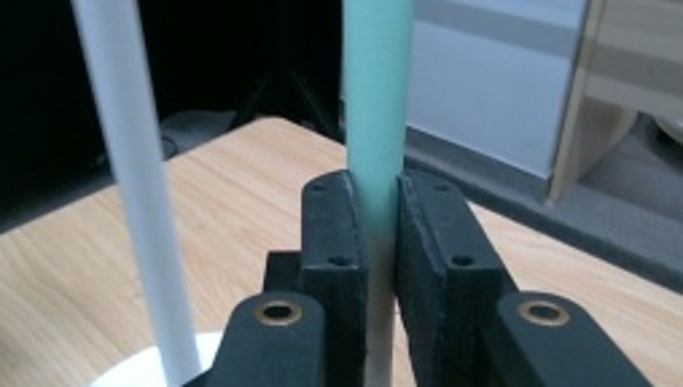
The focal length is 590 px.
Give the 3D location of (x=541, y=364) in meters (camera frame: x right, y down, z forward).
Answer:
(0.021, 0.018, 0.062)

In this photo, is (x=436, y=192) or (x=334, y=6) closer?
(x=436, y=192)

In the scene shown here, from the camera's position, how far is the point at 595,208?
1.596m

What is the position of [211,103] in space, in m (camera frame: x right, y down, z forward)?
(-0.437, -0.302, 1.939)

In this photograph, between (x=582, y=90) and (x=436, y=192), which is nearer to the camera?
(x=436, y=192)

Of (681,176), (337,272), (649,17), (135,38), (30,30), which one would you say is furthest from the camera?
(681,176)

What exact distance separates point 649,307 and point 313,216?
1.513 feet

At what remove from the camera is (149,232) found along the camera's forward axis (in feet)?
0.770

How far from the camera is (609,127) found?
173.5 cm

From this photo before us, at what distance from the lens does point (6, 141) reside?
57.49 inches

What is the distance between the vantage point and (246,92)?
203.3cm

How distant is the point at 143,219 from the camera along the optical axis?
23.1cm

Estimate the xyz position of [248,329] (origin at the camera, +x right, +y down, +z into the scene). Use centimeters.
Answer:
(-1.1, 1.5, 6.7)

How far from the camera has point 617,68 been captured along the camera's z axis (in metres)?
1.376

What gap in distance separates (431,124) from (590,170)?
48.6 cm

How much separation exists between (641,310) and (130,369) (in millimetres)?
388

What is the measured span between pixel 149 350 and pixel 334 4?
1291 millimetres

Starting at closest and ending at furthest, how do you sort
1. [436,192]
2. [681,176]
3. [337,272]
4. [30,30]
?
[337,272]
[436,192]
[30,30]
[681,176]

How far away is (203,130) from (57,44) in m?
0.530

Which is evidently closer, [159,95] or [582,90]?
[582,90]

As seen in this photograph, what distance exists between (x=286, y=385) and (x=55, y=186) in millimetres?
1750

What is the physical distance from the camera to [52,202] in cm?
160.7

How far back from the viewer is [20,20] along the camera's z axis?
4.497ft
